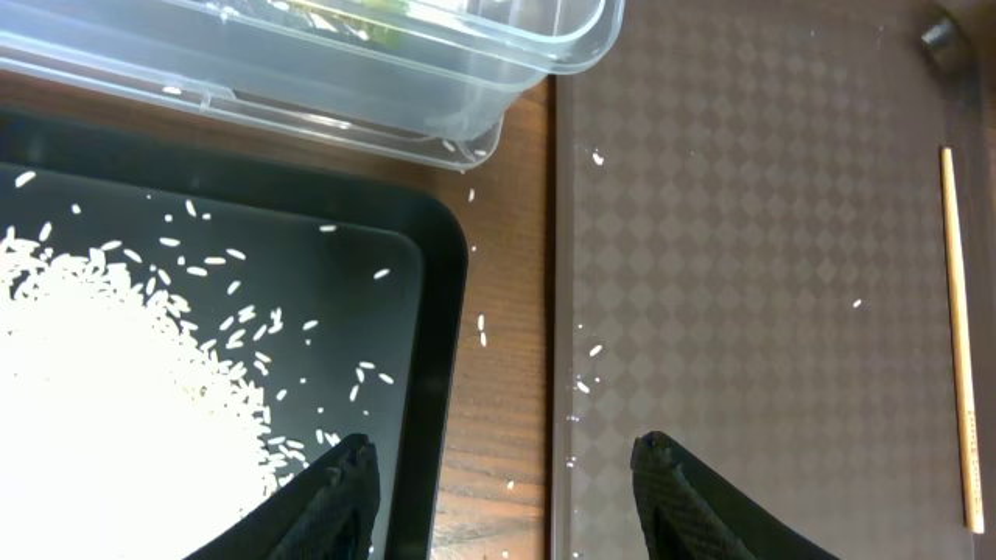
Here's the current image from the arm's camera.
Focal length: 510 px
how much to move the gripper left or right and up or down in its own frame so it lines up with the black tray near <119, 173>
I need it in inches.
It's 5.6in to the left and 1.0in up in the gripper's frame.
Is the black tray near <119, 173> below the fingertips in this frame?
No.
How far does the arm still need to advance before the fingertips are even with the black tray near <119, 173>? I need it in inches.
4.5in.
